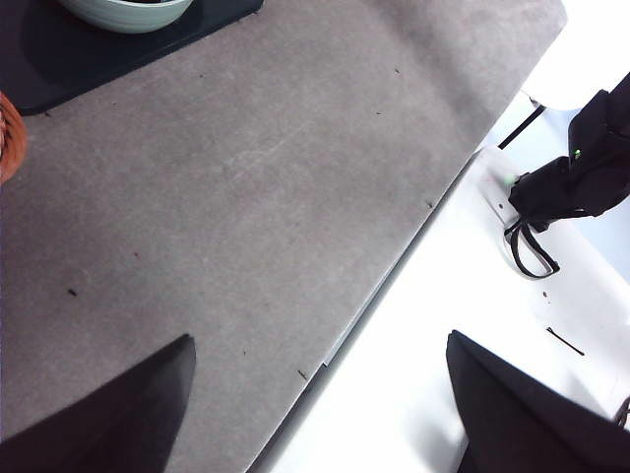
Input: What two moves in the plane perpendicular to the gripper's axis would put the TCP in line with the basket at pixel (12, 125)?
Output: left 6.2 inches, then up 1.8 inches
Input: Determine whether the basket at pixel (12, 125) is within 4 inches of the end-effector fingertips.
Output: no
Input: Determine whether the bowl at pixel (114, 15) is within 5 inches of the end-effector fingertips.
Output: no
